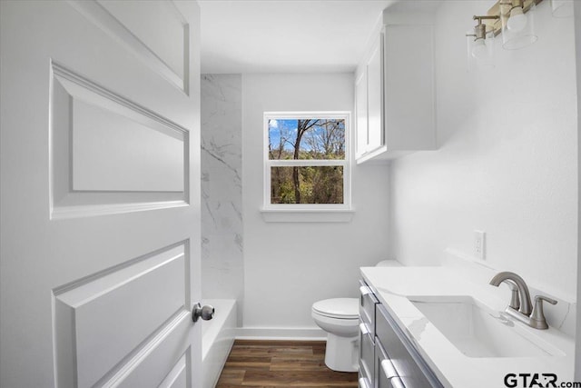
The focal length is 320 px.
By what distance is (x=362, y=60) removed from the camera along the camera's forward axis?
248 cm

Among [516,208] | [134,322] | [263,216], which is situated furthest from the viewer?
[263,216]

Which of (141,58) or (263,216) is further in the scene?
(263,216)

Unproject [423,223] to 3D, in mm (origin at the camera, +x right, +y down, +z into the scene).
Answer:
(865, 195, 2090)

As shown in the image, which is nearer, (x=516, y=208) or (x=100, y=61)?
(x=100, y=61)

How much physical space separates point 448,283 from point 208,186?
2.06 metres

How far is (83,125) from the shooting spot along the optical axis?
21.9 inches

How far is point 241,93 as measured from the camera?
9.29 feet

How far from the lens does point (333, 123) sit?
2.95m

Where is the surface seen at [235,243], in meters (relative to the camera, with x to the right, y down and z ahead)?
(-0.49, 0.43, 2.84)

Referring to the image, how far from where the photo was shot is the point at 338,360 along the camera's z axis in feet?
7.64

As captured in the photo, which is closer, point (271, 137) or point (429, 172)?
point (429, 172)

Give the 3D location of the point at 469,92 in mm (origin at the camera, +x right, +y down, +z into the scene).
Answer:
(864, -490, 1549)

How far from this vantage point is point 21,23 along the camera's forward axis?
1.40 ft

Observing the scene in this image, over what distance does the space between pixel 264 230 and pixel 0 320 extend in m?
2.46

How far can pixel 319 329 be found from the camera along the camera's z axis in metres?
2.83

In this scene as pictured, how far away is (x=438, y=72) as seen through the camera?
1.86 meters

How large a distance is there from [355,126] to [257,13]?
1.27 m

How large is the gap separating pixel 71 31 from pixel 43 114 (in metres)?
0.16

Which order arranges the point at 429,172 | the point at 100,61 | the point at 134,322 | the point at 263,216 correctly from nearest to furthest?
the point at 100,61, the point at 134,322, the point at 429,172, the point at 263,216

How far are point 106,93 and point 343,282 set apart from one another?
8.36ft

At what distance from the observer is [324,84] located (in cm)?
282

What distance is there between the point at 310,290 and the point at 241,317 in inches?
26.1
